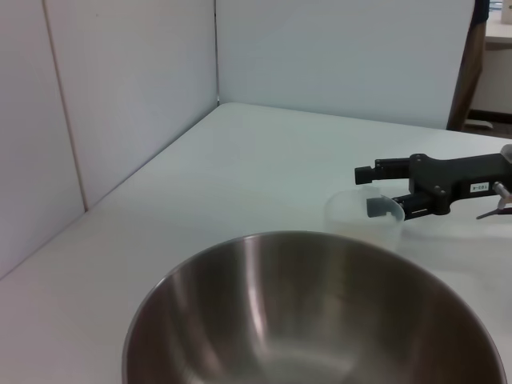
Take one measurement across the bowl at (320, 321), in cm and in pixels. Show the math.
True size: about 20.9 cm
Edge pixels: (139, 307), (469, 307)
Apparent size = 469 - 139 = 330 px
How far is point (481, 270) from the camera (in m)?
0.483
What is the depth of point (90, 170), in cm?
56.5
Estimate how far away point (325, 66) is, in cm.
79.5
